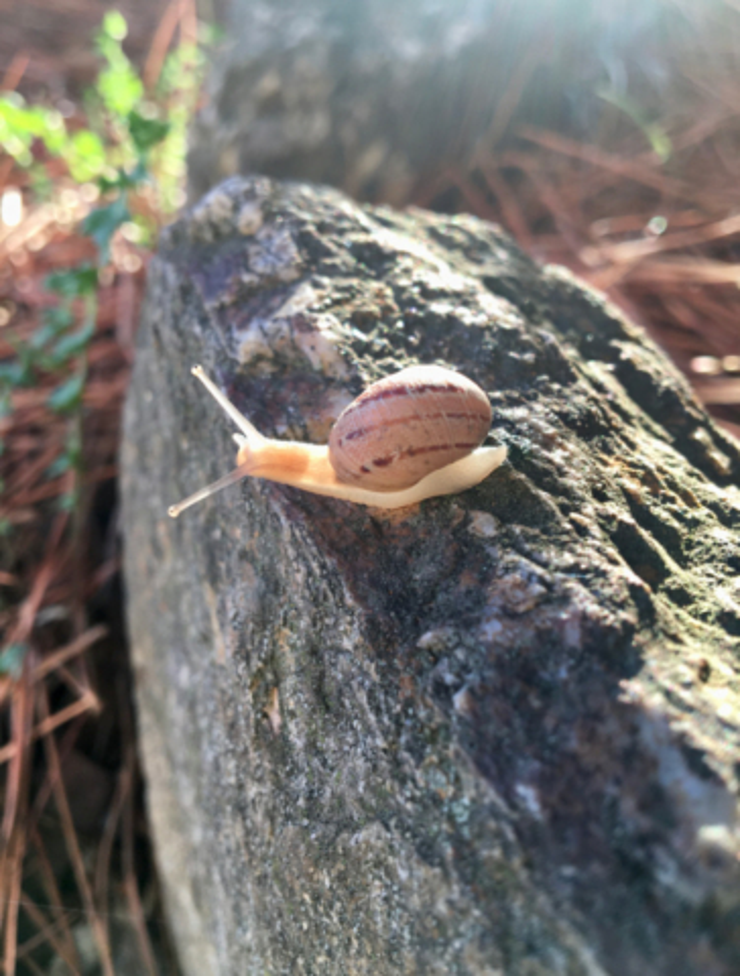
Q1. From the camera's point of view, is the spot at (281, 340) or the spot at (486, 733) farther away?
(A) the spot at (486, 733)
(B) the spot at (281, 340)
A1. B

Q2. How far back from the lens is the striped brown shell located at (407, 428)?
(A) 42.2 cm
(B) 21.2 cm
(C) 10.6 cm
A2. C

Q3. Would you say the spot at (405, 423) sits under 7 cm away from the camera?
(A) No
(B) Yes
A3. A

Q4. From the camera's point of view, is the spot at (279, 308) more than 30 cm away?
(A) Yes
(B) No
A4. B

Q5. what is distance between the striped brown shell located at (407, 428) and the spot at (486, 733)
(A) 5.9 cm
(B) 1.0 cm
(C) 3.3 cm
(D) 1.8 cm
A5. C

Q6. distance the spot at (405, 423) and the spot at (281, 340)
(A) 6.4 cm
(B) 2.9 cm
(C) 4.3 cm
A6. B

